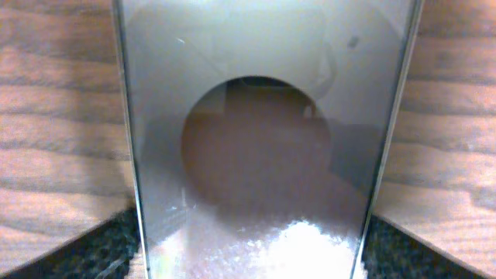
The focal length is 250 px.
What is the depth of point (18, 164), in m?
0.089
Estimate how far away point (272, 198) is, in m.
0.085
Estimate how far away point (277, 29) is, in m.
0.067
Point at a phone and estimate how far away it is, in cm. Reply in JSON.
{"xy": [264, 80], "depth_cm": 7.2}
